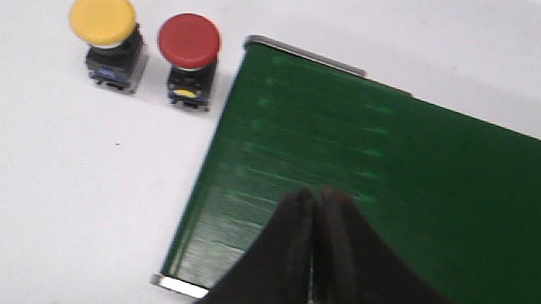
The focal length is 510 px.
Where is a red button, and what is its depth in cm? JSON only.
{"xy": [189, 39], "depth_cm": 31.5}
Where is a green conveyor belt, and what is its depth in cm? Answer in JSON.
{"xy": [526, 230], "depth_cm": 31.1}
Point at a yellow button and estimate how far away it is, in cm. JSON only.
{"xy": [102, 16], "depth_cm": 31.1}
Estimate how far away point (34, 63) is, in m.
0.370
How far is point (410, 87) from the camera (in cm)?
41.3
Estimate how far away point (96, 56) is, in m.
0.339
